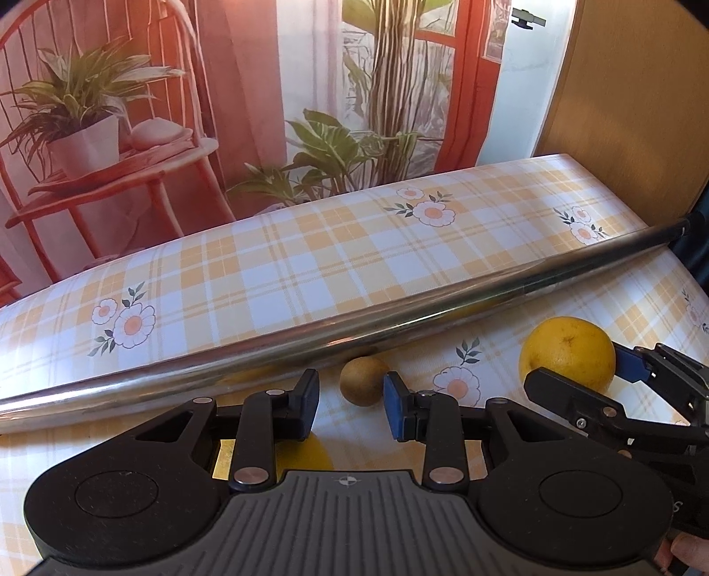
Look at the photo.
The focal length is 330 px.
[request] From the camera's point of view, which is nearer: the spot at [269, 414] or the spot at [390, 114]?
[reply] The spot at [269, 414] is nearer.
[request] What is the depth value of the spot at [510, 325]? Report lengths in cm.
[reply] Roughly 21.8 cm.
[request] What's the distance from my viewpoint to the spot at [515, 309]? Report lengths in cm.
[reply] It's about 22.6 cm away.
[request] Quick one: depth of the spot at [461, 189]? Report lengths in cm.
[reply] About 32.5 cm from the camera.
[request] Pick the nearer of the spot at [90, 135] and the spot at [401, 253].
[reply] The spot at [401, 253].
